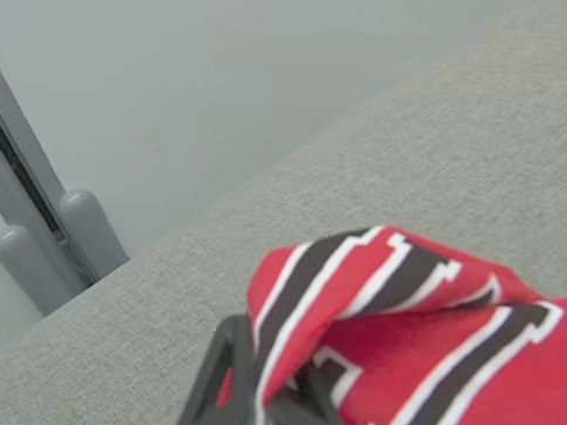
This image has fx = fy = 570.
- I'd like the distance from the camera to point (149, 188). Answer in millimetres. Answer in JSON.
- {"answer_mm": 625}
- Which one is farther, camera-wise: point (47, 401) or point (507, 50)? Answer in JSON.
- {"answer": "point (507, 50)"}
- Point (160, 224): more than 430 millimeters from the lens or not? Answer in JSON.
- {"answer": true}
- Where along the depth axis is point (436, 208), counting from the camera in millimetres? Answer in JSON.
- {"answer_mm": 269}
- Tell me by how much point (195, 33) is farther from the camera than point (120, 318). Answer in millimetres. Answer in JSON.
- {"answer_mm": 318}
